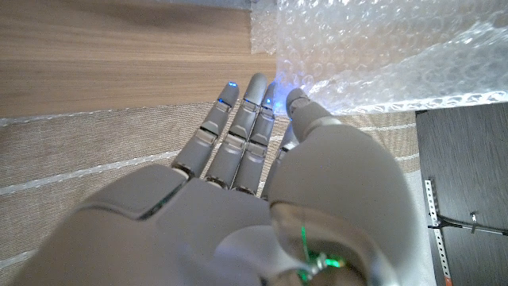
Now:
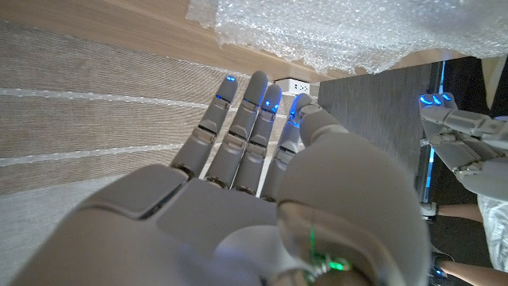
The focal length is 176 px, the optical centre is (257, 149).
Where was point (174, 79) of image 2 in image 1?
hidden
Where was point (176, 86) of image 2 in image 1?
hidden
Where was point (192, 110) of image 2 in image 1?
hidden
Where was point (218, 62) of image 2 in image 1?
hidden
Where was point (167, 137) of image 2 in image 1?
hidden
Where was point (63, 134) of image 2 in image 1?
hidden
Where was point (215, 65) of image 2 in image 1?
hidden
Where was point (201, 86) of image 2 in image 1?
hidden
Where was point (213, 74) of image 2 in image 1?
hidden
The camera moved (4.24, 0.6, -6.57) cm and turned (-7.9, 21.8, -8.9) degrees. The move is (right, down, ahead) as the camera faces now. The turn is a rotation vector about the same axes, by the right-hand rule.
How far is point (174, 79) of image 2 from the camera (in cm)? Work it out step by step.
Same point in image 1: hidden, so can't triangulate
Depth by eye ~ 45.3 cm
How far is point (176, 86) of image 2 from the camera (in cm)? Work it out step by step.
Same point in image 1: hidden, so can't triangulate
Depth by eye ~ 45.8 cm
